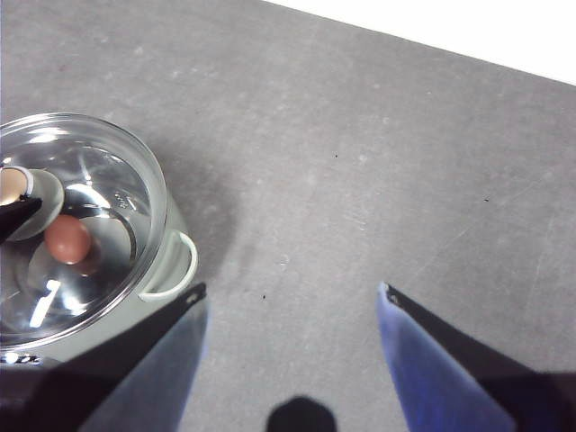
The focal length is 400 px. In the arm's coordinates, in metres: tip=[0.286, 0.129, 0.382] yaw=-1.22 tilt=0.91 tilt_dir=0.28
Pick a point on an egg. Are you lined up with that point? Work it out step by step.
Egg: pixel (70, 239)
Spot straight below the gripper: (261, 405)
Gap right in the picture ≈ -0.208 m
Gap up in the picture ≈ 0.147 m
Picture right, in the arm's axes = (cos(yaw), sin(yaw)) = (cos(-1.22), sin(-1.22)) = (0.344, -0.939)
Picture up, in the arm's axes = (-sin(yaw), cos(yaw)) = (0.939, 0.344)
Move = gap right × picture right + gap up × picture up = -0.208 × (0.344, -0.939) + 0.147 × (0.939, 0.344) = (0.066, 0.246) m
Target = tip + move = (0.286, 0.129) + (0.066, 0.246) = (0.352, 0.375) m
Length of the move = √(0.066² + 0.246²) = 0.255 m
Lined up (within 0.02 m)? 0.255 ≥ 0.02, so no
